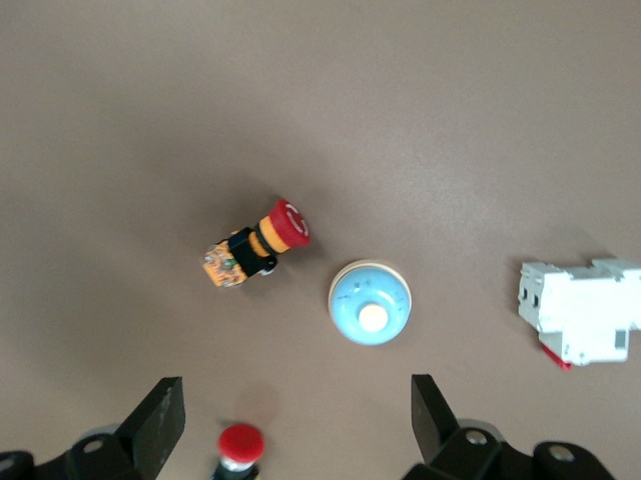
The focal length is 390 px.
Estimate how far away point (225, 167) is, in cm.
29.8
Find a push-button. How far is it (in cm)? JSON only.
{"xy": [256, 248], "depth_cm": 28.1}
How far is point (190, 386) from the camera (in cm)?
33.4
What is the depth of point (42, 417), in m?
0.348
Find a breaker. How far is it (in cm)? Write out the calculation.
Location: (581, 323)
Edge pixels: (578, 266), (583, 365)
Size in the image = √((583 − 578)² + (365 − 266)²) = 99 px
Real size ≈ 7.1 cm
Distance = focal length × real size / size in the image = 390 × 7.1 / 99 = 28.0 cm
